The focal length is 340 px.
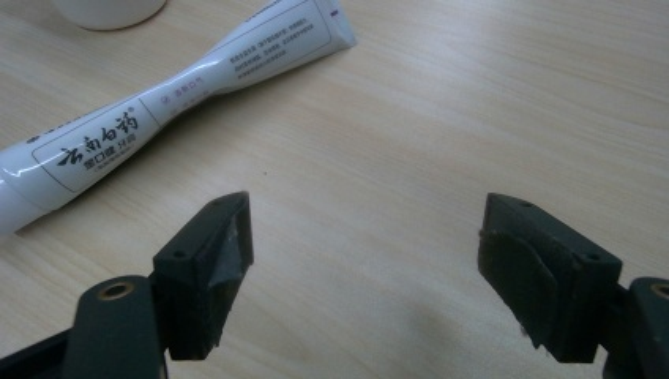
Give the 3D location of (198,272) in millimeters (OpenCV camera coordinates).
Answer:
(-25, 15, 63)

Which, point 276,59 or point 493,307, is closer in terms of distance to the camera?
point 493,307

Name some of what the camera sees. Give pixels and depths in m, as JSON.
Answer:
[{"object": "tube", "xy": [174, 95], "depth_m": 0.149}]

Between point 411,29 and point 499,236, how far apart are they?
0.175m

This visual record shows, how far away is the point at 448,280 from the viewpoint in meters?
0.137

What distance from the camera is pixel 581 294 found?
0.065 metres

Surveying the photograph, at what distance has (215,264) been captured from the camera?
0.233ft

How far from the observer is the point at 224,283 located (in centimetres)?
7.6

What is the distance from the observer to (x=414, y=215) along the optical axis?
152mm

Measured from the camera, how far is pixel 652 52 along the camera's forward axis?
0.680 ft

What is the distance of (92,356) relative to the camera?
0.048 meters

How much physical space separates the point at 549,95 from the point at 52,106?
0.275m

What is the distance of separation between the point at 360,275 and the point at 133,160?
124mm

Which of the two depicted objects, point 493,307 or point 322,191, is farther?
point 322,191

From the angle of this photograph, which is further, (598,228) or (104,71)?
(104,71)

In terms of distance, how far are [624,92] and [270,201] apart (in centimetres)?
20.3

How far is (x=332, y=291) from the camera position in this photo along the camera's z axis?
0.445ft

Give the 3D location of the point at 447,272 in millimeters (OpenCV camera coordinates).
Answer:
(46, 34, 139)
